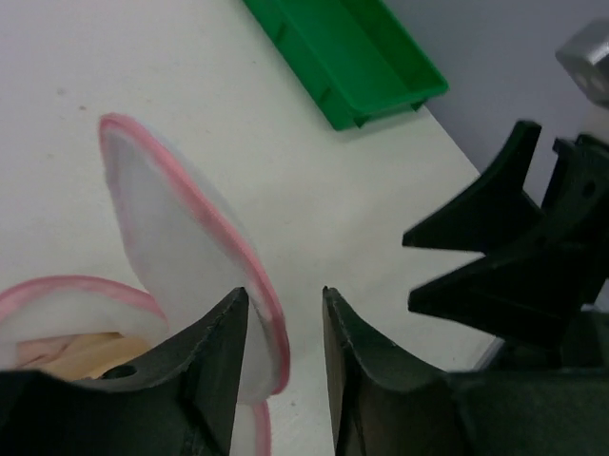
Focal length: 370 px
Is the camera more than 200 millimetres away from point (379, 323)? Return a boolean.
true
In this image, which is closer: point (376, 239) or point (581, 220)?
Pretty sure it's point (581, 220).
Depth to point (284, 38), please. Measure in millimetres.
That's 563 millimetres.
